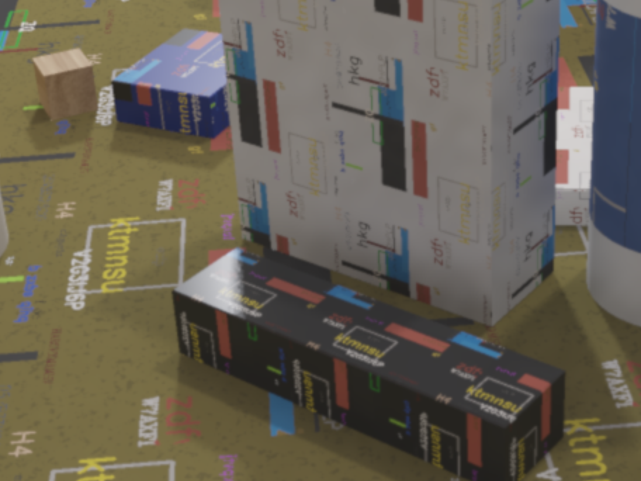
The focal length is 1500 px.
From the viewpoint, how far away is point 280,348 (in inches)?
26.10

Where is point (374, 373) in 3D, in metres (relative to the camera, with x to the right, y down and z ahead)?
(0.023, 0.056, 0.630)

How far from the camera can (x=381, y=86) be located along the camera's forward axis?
2.274 ft

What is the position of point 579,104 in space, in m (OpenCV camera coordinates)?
(0.151, -0.079, 0.871)

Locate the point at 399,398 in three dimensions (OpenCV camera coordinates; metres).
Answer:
(0.033, 0.066, 0.627)

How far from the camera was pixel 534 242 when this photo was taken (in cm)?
73.0

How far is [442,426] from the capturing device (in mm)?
618

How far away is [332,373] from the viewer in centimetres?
64.8

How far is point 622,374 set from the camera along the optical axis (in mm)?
680

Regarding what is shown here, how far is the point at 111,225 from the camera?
0.825m

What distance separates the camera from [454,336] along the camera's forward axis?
25.57 inches

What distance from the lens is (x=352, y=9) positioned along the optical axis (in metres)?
0.683
